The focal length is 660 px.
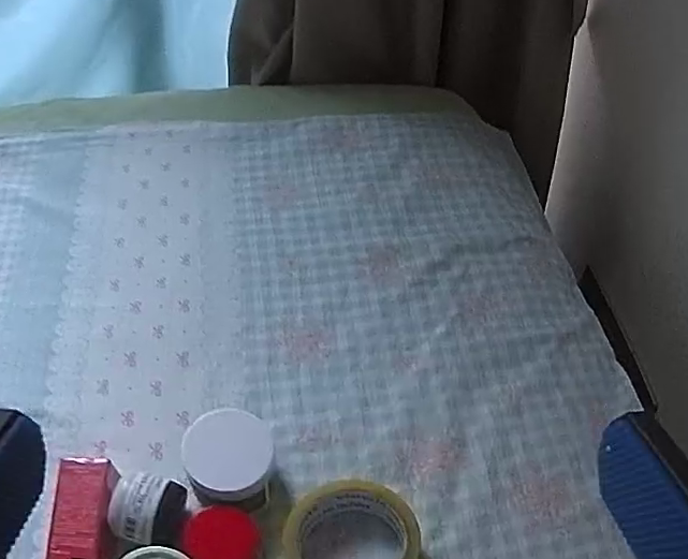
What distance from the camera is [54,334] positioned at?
58.8 cm

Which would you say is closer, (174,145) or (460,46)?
(174,145)

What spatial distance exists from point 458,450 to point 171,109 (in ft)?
1.908

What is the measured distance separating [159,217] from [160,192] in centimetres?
4.1

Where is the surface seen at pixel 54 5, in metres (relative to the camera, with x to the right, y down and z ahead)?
(-0.484, -0.453, 0.955)

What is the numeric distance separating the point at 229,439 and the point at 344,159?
0.405 metres

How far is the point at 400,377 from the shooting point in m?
0.572

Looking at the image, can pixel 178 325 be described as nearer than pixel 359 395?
No

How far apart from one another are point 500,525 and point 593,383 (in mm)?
174

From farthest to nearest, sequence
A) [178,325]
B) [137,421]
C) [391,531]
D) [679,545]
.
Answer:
[178,325], [137,421], [391,531], [679,545]

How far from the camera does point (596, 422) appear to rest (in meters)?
0.542

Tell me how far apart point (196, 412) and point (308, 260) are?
20.1cm

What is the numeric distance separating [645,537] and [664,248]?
2.361ft

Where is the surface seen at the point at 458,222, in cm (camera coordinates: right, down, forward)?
(12.5, -6.1, 71.0)

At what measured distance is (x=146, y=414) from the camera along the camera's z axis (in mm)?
538

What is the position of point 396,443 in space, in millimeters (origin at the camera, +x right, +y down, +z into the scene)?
(43, 134, 527)

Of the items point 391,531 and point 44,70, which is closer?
point 391,531

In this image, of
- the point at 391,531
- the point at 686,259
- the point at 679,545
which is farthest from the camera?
the point at 686,259

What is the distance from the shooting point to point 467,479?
19.80 inches

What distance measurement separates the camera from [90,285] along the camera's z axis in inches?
24.87

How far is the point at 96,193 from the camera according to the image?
72.2 cm

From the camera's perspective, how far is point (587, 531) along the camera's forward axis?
18.45 inches

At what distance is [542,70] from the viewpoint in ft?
2.873
